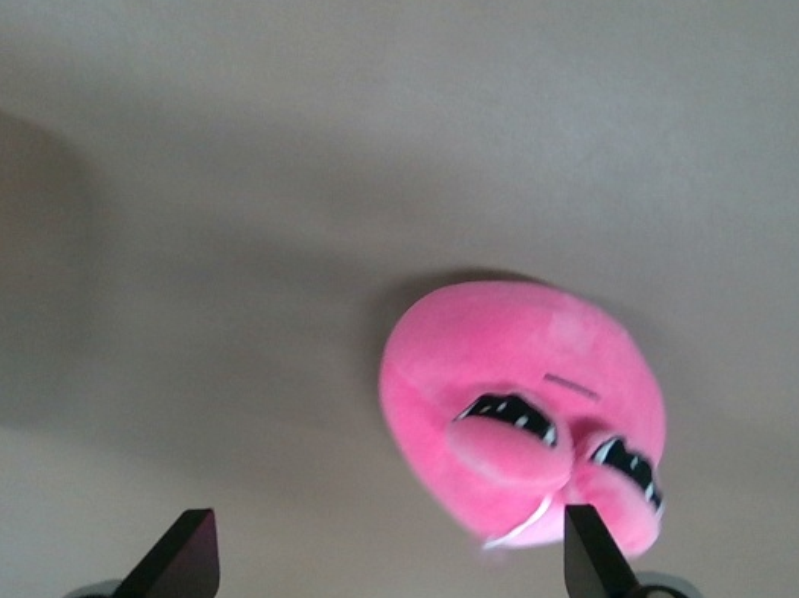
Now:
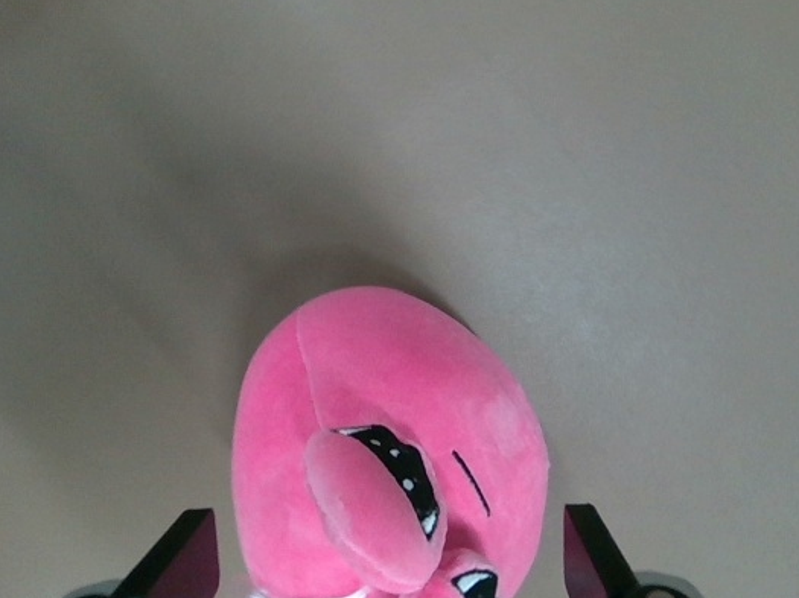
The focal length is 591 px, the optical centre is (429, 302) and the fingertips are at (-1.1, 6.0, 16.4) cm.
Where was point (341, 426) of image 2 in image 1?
[459, 412]
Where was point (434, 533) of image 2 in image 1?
[558, 439]
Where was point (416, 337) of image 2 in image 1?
[471, 317]
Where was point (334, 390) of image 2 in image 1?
[442, 390]
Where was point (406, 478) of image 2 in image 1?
[519, 417]
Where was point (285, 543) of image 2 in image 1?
[480, 501]
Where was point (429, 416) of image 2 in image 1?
[513, 363]
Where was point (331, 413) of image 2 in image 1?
[449, 405]
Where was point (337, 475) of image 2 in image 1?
[472, 446]
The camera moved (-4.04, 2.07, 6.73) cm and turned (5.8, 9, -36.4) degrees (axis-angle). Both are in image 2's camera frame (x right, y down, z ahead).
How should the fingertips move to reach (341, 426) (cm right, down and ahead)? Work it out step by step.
In image 1: (459, 412)
Lens distortion: small
Corrected for the turn = (459, 412) rotated by (-5.8, -9, 36.4) degrees = (279, 440)
Shift in x = 279 - 341 = -62 px
Pixels from centre = 279 - 429 = -150 px
Depth = (focal length * move right - pixels from centre * move ahead) / shift = (591 * (-4.04) - (-150) * 6.73) / (-62) = (-2387.64 - (-1009.5)) / (-62) = -1378.14 / (-62) = 22.2 cm
Right of the camera = (x - centre x) * depth / focal length = (341 - 429) * 22.2 / 591 = -3.3 cm
Down from the camera = (y - centre y) * depth / focal length = (426 - 302) * 22.2 / 591 = 4.7 cm
Offset = (right, down, depth) - fingertips = (-3.3, 4.7, 22.2) - (-1.1, 6.0, 16.4) = (-2.2, -1.3, 5.8) cm
If I closed now, would that point be between the fingertips? no
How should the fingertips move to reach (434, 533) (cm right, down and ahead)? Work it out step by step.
In image 1: (558, 439)
Lens distortion: small
Corrected for the turn = (558, 439) rotated by (-5.8, -9, 36.4) degrees = (345, 521)
Shift in x = 345 - 434 = -89 px
Pixels from centre = 345 - 429 = -84 px
Depth = (focal length * move right - pixels from centre * move ahead) / shift = (591 * (-4.04) - (-84) * 6.73) / (-89) = (-2387.64 - (-565.32)) / (-89) = -1822.32 / (-89) = 20.5 cm
Right of the camera = (x - centre x) * depth / focal length = (434 - 429) * 20.5 / 591 = 0.2 cm
Down from the camera = (y - centre y) * depth / focal length = (533 - 302) * 20.5 / 591 = 8.0 cm
Offset = (right, down, depth) - fingertips = (0.2, 8.0, 20.5) - (-1.1, 6.0, 16.4) = (1.3, 2.0, 4.1) cm
If I closed now, would that point be between the fingertips? no
